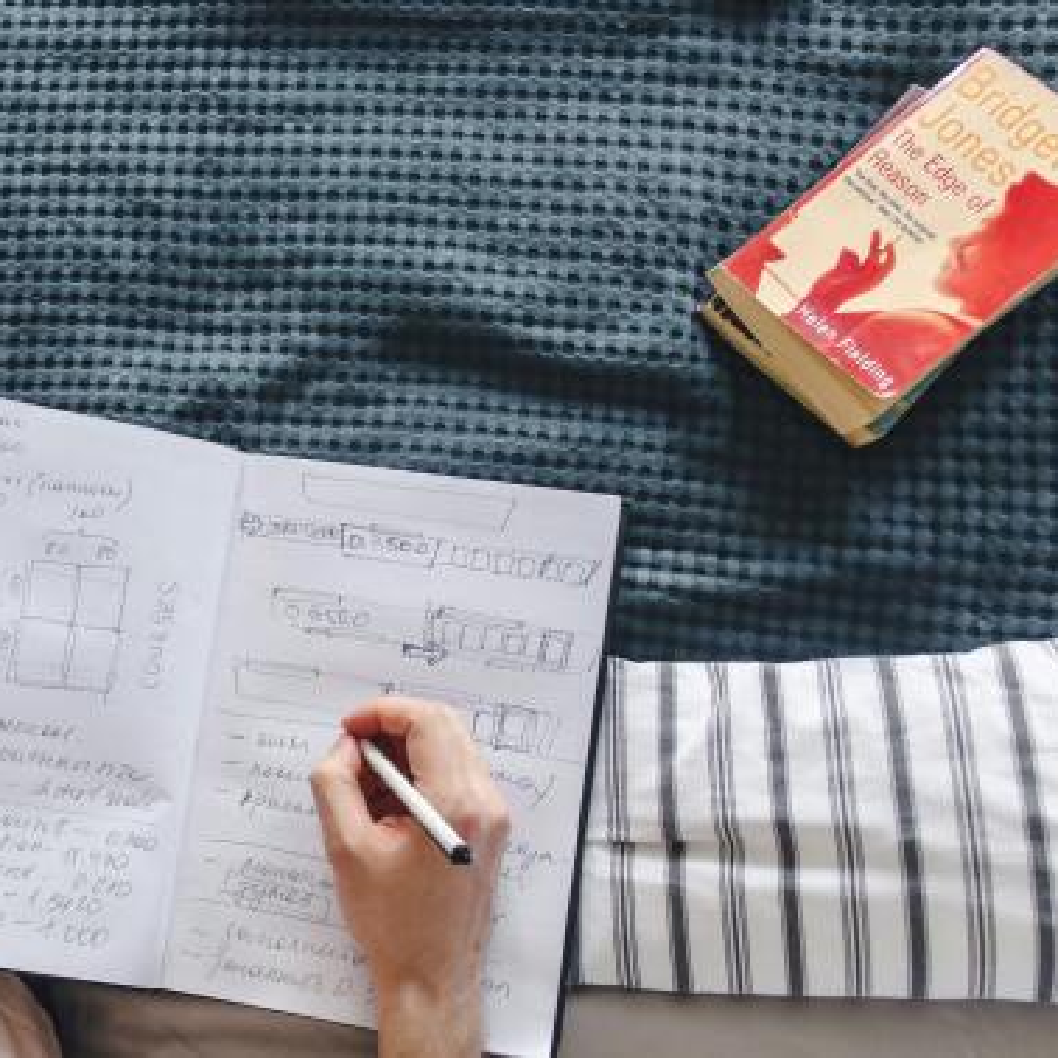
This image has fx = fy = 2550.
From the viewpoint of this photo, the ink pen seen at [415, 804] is 124 cm away.
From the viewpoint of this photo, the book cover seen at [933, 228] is 130 cm away.
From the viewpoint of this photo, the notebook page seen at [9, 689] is 133 cm away.
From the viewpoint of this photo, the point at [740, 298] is 131 cm away.
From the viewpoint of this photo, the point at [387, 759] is 127 cm away.
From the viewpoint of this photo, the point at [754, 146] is 136 cm away.
